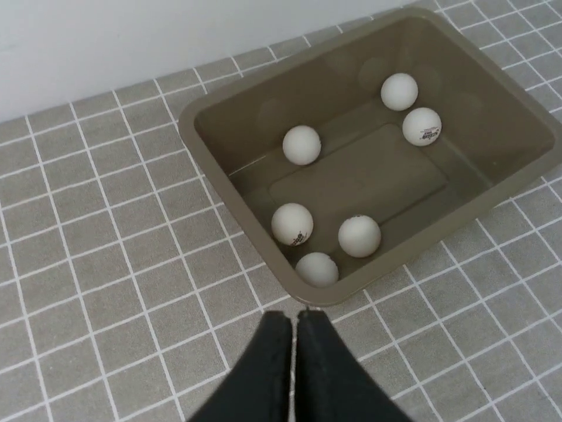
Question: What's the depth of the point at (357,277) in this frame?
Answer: 40.2 cm

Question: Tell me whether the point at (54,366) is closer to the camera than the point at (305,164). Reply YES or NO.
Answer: YES

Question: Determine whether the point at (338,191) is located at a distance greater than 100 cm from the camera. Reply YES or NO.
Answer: NO

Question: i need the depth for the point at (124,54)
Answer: 57.3 cm

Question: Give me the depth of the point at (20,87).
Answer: 55.0 cm

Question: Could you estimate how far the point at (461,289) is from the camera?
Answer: 50.7 cm

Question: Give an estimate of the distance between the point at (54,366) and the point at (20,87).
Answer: 28.8 cm

